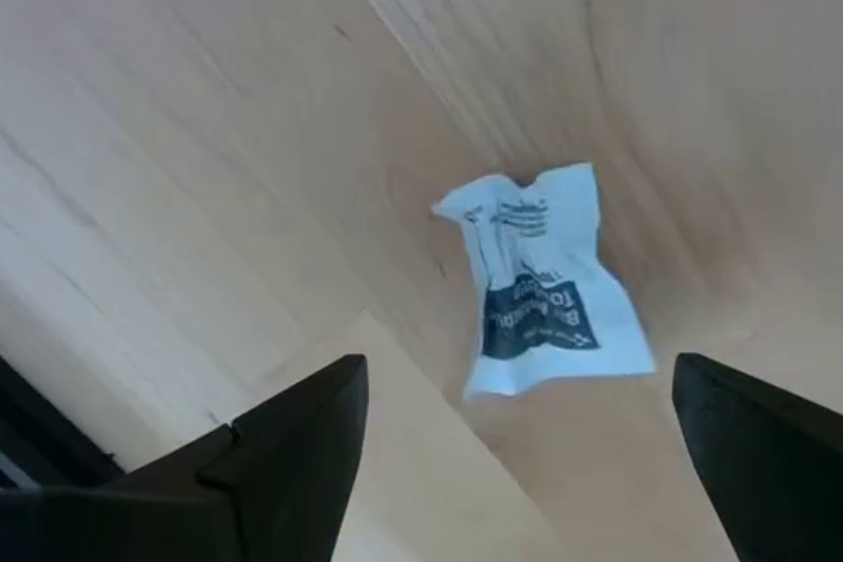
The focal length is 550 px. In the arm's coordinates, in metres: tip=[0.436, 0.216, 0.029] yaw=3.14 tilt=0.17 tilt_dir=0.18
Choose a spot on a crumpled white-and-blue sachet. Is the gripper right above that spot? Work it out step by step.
Crumpled white-and-blue sachet: pixel (540, 288)
Where the gripper would land: (525, 328)
Error right in the image ≈ 0.003 m
Error up in the image ≈ 0.010 m
Image right, in the arm's axes = (cos(yaw), sin(yaw)) = (cos(3.14), sin(3.14)) = (-1.000, 0.002)
Image up, in the arm's axes = (-sin(yaw), cos(yaw)) = (-0.002, -1.000)
Move = error right * image right + error up * image up = 0.003 * (-1.000, 0.002) + 0.010 * (-0.002, -1.000) = (-0.003, -0.010) m
New position = tip + move = (0.436, 0.216) + (-0.003, -0.010) = (0.433, 0.206) m
Distance to move = sqrt((-0.003)^2 + (-0.010)^2) = 0.010 m
Lined up (within 0.02 m)? 0.010 < 0.02, so yes
